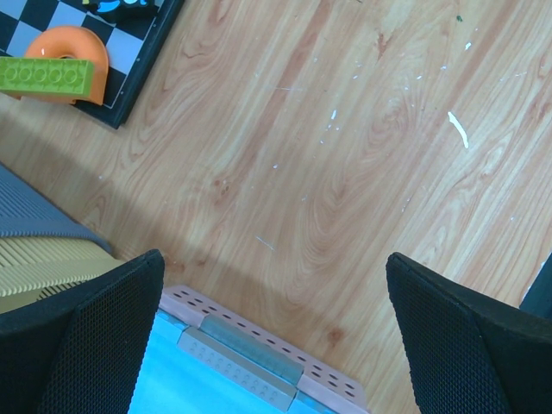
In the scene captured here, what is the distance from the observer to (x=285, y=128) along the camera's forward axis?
1.133ft

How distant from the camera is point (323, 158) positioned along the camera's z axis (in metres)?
0.338

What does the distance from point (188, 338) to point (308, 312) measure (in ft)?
0.438

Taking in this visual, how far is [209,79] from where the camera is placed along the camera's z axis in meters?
0.362

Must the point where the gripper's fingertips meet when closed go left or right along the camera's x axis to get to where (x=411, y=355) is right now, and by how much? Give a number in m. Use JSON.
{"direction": "right", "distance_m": 0.046}

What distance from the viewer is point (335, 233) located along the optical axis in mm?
333

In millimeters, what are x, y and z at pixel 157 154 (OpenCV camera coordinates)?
(-118, -52, 370)

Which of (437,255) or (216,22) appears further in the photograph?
(216,22)

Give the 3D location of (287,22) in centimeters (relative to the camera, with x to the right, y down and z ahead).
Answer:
(1.1, -17.3, 34.9)

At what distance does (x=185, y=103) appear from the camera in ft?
1.202

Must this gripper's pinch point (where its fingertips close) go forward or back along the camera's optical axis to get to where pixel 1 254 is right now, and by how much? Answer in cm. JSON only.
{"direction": "forward", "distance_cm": 6.7}

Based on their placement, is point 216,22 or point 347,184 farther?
point 216,22

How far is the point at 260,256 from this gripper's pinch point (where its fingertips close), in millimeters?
199

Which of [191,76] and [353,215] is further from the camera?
[191,76]

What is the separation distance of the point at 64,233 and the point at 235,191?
146mm

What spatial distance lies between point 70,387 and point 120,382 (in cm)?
2.9

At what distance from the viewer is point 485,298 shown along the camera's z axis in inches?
3.78

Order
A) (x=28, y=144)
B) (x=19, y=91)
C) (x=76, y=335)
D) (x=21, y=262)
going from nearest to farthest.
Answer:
1. (x=76, y=335)
2. (x=21, y=262)
3. (x=19, y=91)
4. (x=28, y=144)

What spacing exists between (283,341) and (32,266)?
20.7 centimetres

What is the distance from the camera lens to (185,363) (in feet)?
1.055

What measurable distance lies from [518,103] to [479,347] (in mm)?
298

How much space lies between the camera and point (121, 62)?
1.178 ft

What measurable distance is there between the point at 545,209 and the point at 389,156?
0.430ft

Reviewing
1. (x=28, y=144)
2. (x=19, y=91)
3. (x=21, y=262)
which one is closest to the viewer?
(x=21, y=262)

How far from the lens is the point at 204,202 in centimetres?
35.8

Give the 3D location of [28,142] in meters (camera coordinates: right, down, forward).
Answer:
(-0.270, -0.070, 0.401)

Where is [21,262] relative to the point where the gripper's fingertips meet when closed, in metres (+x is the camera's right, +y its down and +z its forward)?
(-0.152, 0.013, 0.071)
